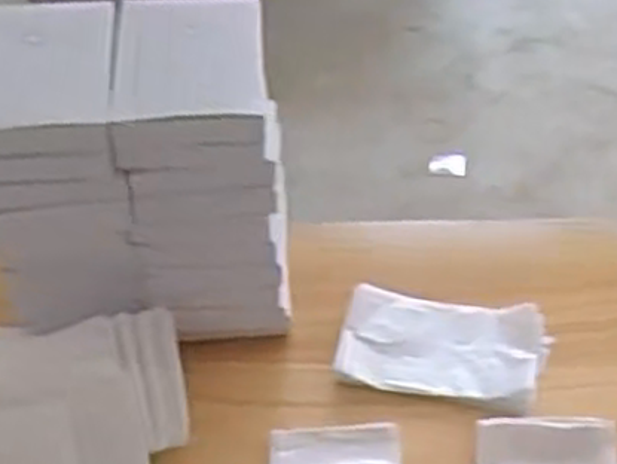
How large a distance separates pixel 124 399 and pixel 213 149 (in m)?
0.15

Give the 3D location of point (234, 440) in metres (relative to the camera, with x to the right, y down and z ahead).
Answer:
(-0.044, 0.125, 0.640)

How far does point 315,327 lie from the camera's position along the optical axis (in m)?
0.72

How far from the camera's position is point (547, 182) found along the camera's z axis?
4.840ft

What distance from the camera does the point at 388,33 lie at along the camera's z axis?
69.06 inches

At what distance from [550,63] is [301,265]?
1043 millimetres

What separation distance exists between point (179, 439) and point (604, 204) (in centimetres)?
93.9

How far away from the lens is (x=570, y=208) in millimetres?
1432

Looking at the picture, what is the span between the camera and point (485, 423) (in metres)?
0.64

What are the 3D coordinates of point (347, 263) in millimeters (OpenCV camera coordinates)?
(28, 23, 762)

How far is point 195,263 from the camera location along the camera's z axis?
2.162ft

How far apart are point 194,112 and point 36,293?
155mm

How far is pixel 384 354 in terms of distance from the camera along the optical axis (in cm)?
68.2

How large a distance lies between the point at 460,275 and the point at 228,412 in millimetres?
205

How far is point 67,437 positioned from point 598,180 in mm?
1020

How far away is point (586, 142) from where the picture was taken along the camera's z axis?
5.038ft

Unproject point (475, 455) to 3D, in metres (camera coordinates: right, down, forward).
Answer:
(0.099, 0.134, 0.627)

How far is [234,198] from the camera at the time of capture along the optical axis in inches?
25.17
